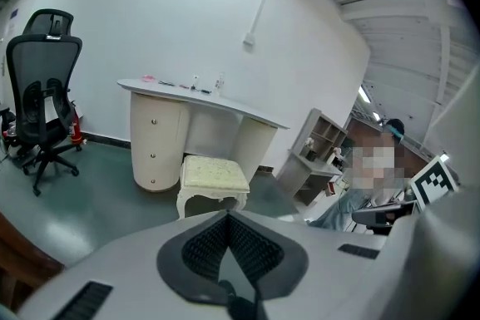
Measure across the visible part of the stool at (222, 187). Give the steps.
Real size ≈ 34.0 cm
Edge pixels: (180, 187), (249, 187)
Apparent size = 249 − 180 = 69 px
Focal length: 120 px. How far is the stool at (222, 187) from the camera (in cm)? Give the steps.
Depth = focal length × real size / apparent size = 120 × 34.0 / 69 = 59.1 cm
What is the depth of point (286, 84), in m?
1.099
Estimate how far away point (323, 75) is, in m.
1.093
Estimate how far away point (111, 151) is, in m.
0.979
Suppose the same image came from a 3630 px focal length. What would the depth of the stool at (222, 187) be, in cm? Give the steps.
Depth = focal length × real size / apparent size = 3630 × 34.0 / 69 = 1788.7 cm
